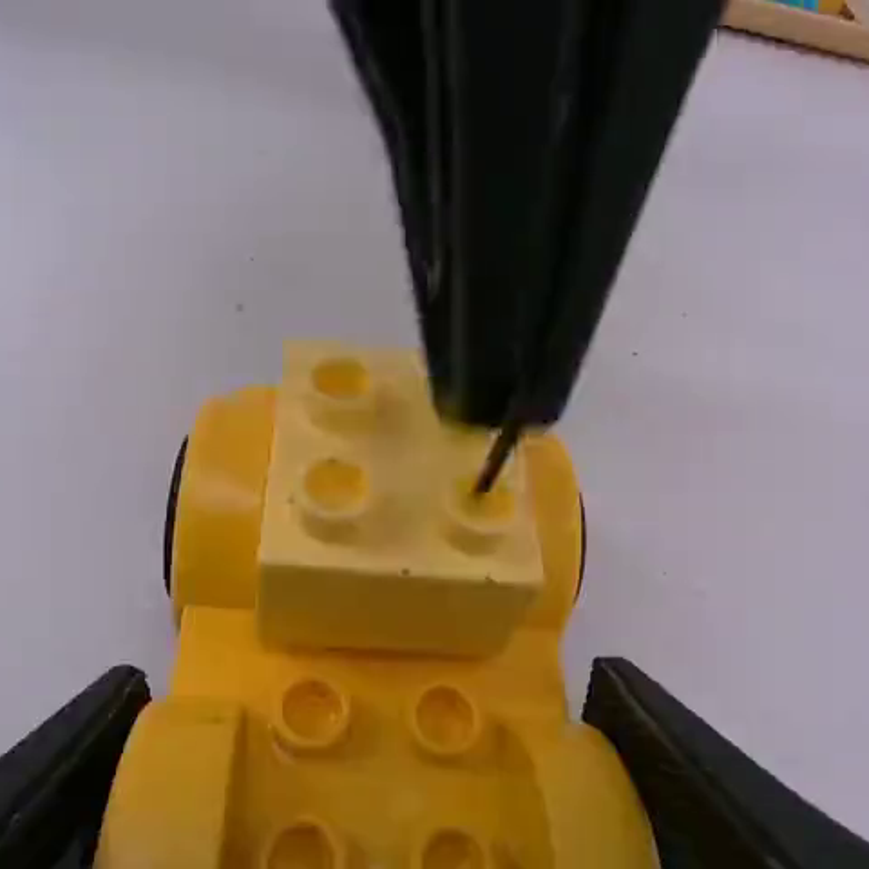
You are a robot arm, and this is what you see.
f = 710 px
gripper-frame offset to the pale yellow block seen at (397, 587)? Right 2 mm / up 24 mm / back 7 mm
